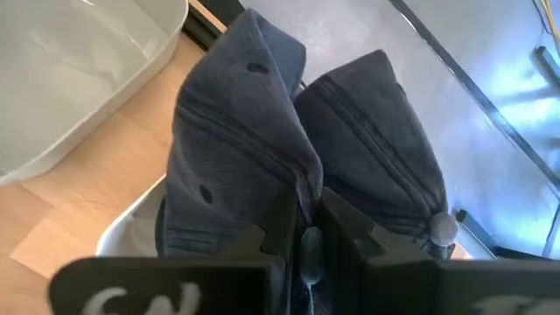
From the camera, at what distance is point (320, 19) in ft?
4.28

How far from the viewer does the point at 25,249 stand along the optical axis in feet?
0.73

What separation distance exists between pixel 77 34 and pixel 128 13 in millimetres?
46

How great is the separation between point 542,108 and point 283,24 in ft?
6.36

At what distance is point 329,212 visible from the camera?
8.4 centimetres

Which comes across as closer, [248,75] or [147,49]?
[248,75]

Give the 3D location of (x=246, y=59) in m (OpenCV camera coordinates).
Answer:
(-0.013, -0.039, 0.112)

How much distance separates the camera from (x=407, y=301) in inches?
1.81

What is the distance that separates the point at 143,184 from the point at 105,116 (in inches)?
2.61

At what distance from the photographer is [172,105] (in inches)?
10.73

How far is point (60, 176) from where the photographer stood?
0.24 m

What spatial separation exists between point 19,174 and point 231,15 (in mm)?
226

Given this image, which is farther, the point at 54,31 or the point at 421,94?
the point at 421,94

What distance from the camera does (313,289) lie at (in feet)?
0.30

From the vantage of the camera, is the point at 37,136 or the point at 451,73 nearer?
the point at 37,136

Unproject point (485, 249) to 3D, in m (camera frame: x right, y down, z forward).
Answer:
(1.172, 0.521, 1.608)

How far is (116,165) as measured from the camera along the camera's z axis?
0.25 meters

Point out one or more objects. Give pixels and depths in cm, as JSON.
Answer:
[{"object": "white bin", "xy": [122, 229], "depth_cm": 24.0}]
